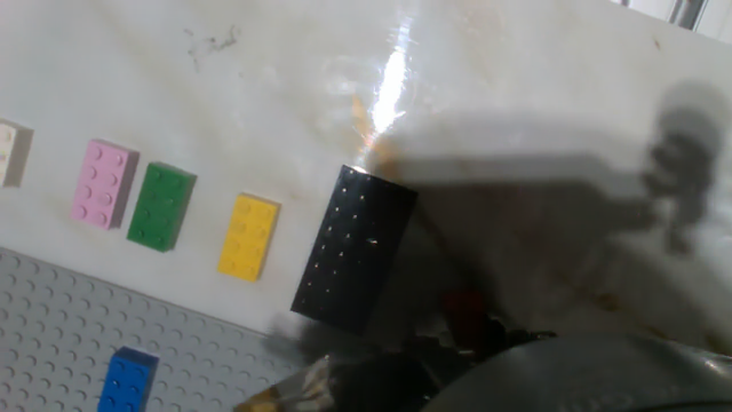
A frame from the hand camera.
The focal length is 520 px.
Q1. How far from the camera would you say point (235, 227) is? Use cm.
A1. 23.2

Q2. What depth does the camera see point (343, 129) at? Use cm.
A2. 22.9

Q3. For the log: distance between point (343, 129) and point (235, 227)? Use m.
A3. 0.065

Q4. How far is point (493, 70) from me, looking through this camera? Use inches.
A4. 8.7

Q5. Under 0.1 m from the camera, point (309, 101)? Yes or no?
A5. No

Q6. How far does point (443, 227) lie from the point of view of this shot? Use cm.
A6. 23.4

